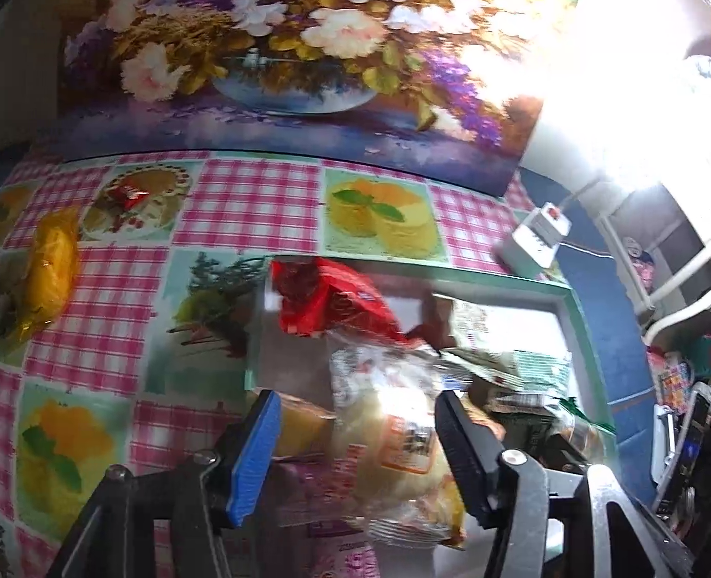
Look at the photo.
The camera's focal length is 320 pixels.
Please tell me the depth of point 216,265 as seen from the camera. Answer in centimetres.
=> 23 cm
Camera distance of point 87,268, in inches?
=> 8 in
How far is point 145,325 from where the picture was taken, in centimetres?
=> 19 cm
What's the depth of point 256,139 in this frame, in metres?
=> 0.31 m
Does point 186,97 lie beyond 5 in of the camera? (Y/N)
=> Y
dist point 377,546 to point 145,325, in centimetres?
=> 22 cm
